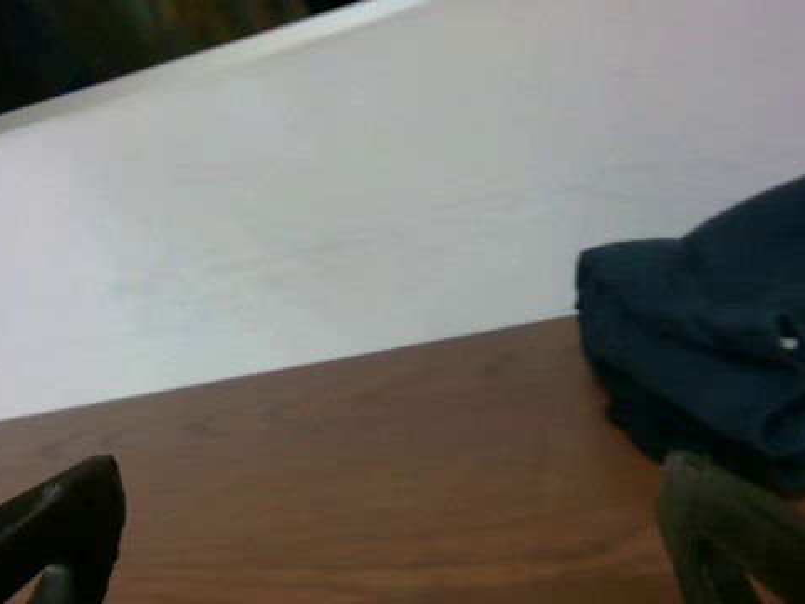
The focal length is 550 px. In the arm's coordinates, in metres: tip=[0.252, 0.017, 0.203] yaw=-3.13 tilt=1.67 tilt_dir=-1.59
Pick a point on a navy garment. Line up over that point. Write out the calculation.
Navy garment: pixel (753, 319)
Going straight down, the gripper lands: below the image
Gap right in the image ≈ 0.189 m
Gap up in the image ≈ 0.214 m
Image right, in the arm's axes = (cos(yaw), sin(yaw)) = (cos(-3.13), sin(-3.13)) = (-1.000, -0.012)
Image up, in the arm's axes = (-sin(yaw), cos(yaw)) = (0.012, -1.000)
Move = gap right × image right + gap up × image up = 0.189 × (-1.000, -0.012) + 0.214 × (0.012, -1.000) = (-0.186, -0.216) m
Goal = tip + move = (0.252, 0.017) + (-0.186, -0.216) = (0.066, -0.199) m
Distance to move = √((-0.186)² + (-0.216)²) = 0.285 m
Lined up before the move (within 0.02 m)? 0.285 ≥ 0.02, so no
